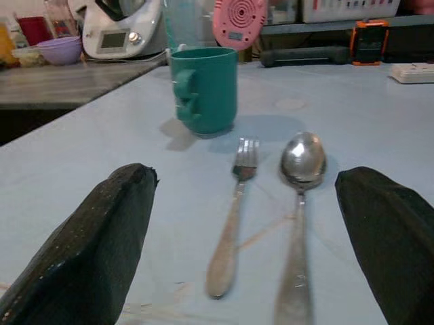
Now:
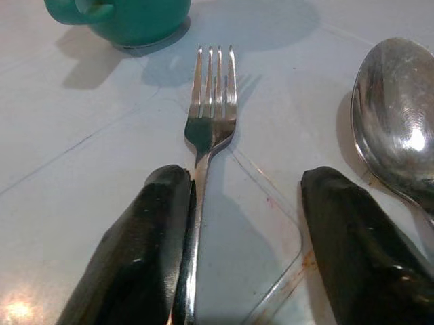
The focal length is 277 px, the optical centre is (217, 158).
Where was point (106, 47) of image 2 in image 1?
[188, 133]
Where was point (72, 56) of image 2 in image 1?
[168, 136]
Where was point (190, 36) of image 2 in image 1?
[235, 132]
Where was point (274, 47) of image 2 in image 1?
[280, 140]
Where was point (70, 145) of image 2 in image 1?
[173, 173]
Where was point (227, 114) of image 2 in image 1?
[253, 165]
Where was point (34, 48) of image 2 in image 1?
[146, 131]
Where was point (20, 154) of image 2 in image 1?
hidden
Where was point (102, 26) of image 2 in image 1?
[193, 122]
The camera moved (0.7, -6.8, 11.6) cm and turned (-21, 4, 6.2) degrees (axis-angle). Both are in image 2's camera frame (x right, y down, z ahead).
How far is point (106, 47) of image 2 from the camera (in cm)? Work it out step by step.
Match in image 1: (188, 133)
Lens distortion: small
Without the rotation = (188, 133) rotated by (21, -4, -6.2) degrees = (155, 26)
Disparity in x = 155 − 106 = 49 px
Pixels from centre = 155 − 217 = -62 px
Depth = (focal length × move right − pixels from centre × move ahead) / disparity = (277 × 0.7 − (-62) × 11.6) / 49 = (193.9 − (-719.2)) / 49 = 913.1 / 49 = 18.6 cm
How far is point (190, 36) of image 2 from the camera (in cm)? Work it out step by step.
Match in image 1: (235, 132)
Lens distortion: small
Without the rotation = (235, 132) rotated by (21, -4, -6.2) degrees = (207, 20)
Disparity in x = 207 − 190 = 17 px
Pixels from centre = 207 − 217 = -10 px
Depth = (focal length × move right − pixels from centre × move ahead) / disparity = (277 × 0.7 − (-10) × 11.6) / 17 = (193.9 − (-116)) / 17 = 309.9 / 17 = 18.2 cm
